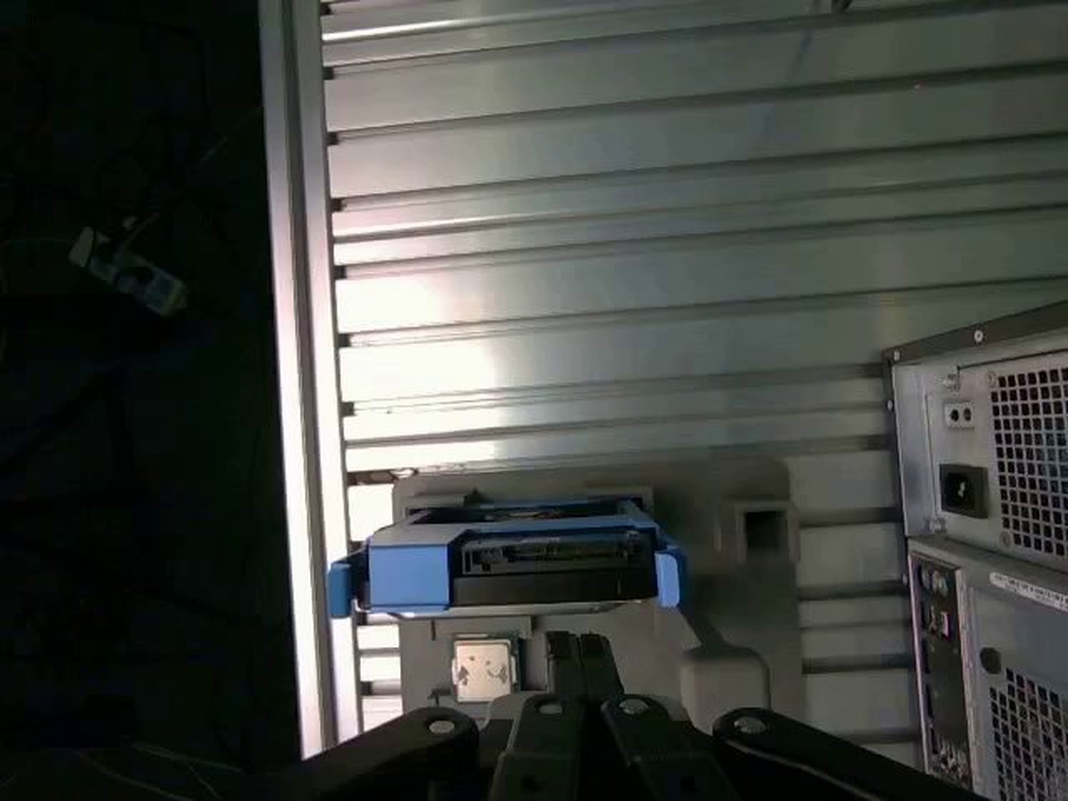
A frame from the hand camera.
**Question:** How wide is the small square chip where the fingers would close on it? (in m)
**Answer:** 0.035 meters

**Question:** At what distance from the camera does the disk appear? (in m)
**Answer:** 0.215 meters

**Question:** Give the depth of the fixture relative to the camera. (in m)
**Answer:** 0.220 meters

